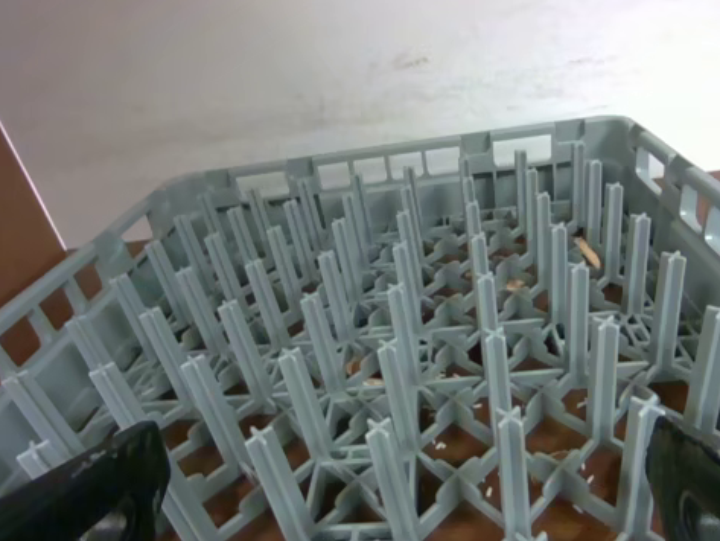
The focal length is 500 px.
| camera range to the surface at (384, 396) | 32.2 centimetres |
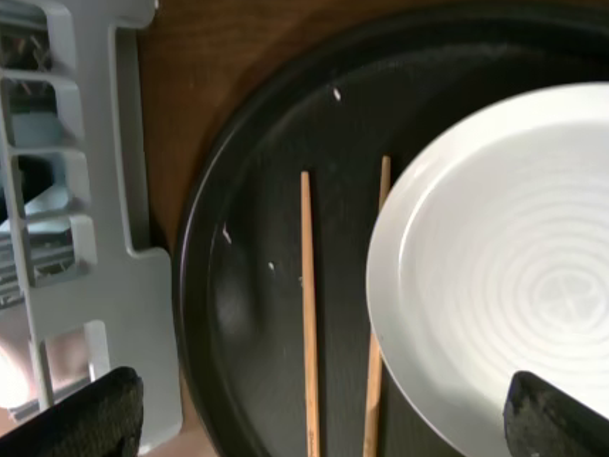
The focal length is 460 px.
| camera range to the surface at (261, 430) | 33.3 centimetres |
